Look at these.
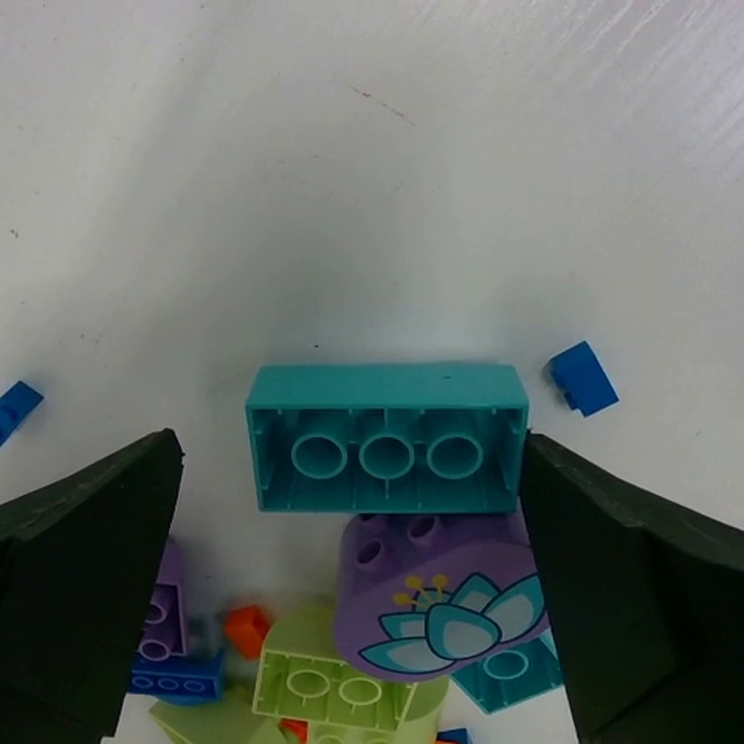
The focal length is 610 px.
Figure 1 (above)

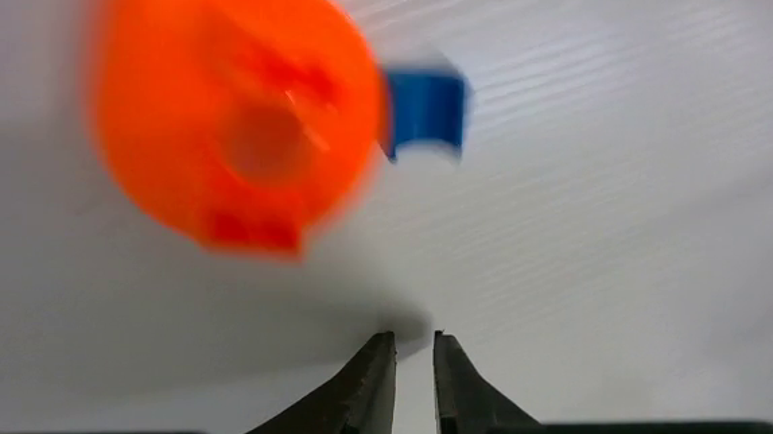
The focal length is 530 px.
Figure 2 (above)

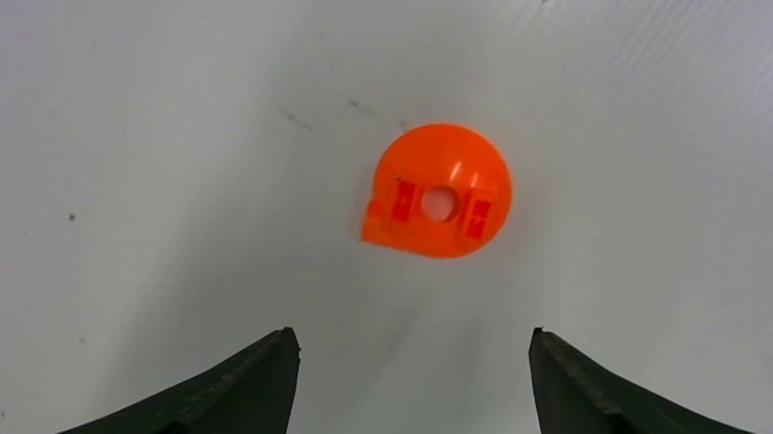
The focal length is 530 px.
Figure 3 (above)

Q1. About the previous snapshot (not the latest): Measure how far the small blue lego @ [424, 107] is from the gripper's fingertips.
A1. The fingertips are 2.7 in from the small blue lego @ [424, 107].

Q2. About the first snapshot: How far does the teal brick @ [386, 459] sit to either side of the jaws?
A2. I'd say 0.4 in right.

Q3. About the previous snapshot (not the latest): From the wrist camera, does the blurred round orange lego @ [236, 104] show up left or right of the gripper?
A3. Left!

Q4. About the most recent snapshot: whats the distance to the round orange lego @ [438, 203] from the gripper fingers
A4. approx 2.1 in

